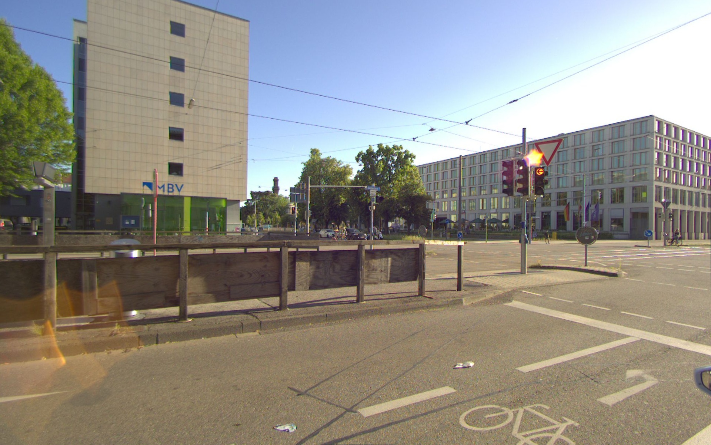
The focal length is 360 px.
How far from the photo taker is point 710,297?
8.06 metres

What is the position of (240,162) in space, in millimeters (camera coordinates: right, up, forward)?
(-12547, 6391, 38842)

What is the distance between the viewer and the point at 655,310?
22.0ft

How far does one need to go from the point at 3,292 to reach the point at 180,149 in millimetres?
35462

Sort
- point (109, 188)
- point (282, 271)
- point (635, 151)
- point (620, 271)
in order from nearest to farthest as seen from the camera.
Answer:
point (282, 271), point (620, 271), point (109, 188), point (635, 151)

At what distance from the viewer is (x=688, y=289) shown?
899 cm

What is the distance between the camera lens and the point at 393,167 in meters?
67.0

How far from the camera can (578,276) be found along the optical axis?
34.7ft

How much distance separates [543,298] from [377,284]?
350cm

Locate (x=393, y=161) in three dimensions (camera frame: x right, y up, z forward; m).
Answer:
(6.45, 11.29, 67.17)

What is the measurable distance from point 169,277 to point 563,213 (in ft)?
284

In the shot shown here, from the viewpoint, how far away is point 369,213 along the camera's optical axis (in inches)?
2802

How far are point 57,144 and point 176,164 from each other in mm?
13061

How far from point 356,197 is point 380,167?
10.2m

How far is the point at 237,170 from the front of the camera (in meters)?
38.7

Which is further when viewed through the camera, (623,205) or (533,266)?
(623,205)

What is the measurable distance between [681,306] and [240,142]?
38288 mm

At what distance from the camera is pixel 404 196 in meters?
59.3

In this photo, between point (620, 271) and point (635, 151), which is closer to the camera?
point (620, 271)

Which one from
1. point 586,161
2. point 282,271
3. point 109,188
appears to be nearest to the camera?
point 282,271

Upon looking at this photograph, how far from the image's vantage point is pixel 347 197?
244 ft

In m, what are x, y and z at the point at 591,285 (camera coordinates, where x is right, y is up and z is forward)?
(5.92, -1.47, 9.23)

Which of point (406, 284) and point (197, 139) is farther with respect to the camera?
point (197, 139)
